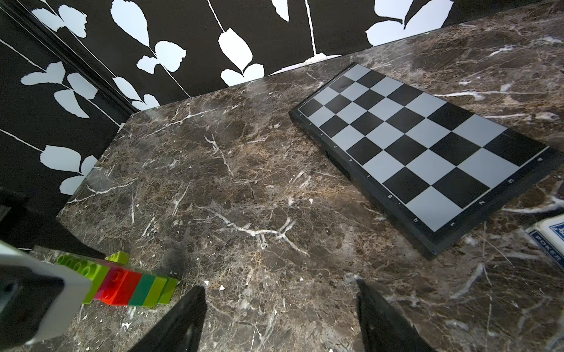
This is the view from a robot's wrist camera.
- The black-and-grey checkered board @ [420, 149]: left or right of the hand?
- Right.
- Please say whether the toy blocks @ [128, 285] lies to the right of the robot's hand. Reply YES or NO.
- NO.
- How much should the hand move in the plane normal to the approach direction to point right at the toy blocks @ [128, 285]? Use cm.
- 18 centimetres left, 12 centimetres down.
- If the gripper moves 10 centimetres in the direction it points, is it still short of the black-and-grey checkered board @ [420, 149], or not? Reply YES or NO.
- YES.
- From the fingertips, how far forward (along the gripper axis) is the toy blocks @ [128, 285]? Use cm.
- Approx. 9 centimetres.
